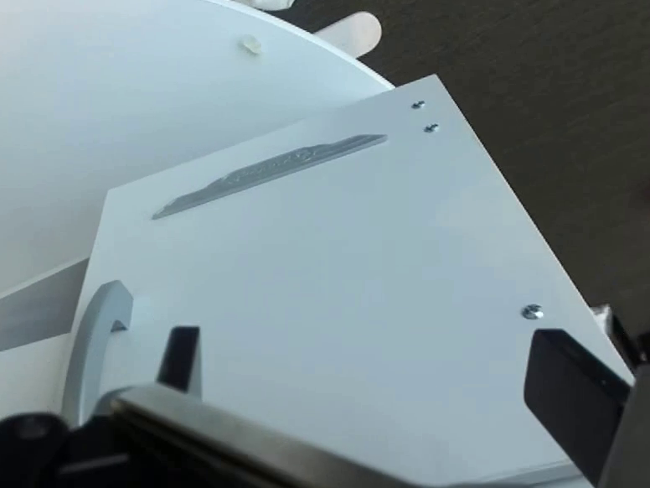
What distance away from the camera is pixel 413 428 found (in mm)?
243

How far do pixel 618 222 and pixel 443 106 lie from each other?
57.77 inches

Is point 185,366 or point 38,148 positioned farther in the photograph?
point 38,148

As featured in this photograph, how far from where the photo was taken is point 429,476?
0.23 metres

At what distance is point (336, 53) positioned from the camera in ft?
1.61

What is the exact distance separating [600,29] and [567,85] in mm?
124

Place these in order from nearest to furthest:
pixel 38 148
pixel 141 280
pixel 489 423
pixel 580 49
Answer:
pixel 489 423 → pixel 141 280 → pixel 38 148 → pixel 580 49

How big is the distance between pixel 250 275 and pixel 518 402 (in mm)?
159

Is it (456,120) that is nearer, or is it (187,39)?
(456,120)

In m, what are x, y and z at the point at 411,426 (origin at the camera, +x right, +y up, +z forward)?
(0.033, -0.071, 0.243)

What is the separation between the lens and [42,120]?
19.24 inches

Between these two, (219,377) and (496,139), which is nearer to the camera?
(219,377)

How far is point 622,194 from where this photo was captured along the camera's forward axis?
1648 mm

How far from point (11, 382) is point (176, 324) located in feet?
0.43

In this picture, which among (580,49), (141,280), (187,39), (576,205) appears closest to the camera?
(141,280)

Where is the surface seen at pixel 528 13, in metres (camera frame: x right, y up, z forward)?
(0.399, 0.458, 1.301)

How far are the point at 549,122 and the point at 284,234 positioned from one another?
126.8cm

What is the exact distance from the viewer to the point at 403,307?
0.29 m

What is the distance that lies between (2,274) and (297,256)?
0.39 meters

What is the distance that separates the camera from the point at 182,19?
457mm

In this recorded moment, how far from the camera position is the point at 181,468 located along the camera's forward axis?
0.300 ft

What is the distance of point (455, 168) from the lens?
0.36 meters

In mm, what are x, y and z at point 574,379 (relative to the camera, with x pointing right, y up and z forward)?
(55, -31, 145)
